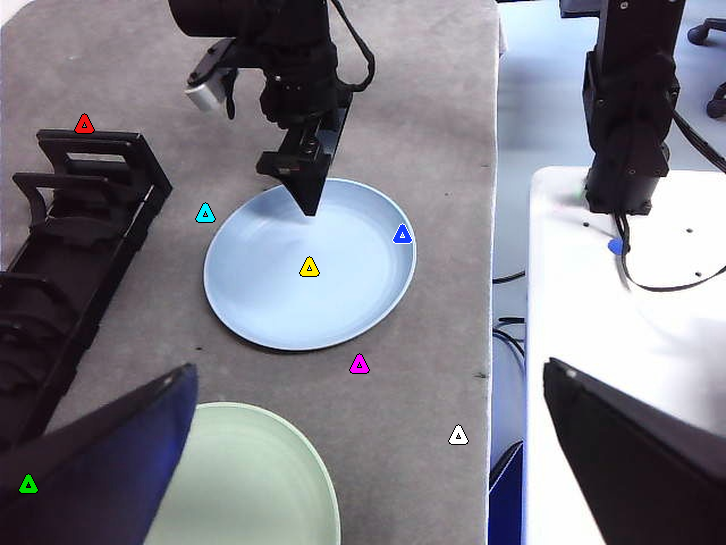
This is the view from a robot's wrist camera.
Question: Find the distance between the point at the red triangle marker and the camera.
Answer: Its depth is about 66.9 cm.

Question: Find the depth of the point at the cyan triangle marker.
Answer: About 56.0 cm.

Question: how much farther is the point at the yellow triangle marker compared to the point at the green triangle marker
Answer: Looks like 42.7 cm.

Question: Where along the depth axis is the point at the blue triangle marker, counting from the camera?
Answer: It's roughly 50.1 cm from the lens.

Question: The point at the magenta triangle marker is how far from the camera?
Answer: It's roughly 44.0 cm from the lens.

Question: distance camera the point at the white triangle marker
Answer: Looks like 39.8 cm.

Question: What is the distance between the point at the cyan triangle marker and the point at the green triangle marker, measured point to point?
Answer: About 51.0 cm.

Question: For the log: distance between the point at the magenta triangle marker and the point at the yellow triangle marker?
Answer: About 11.7 cm.

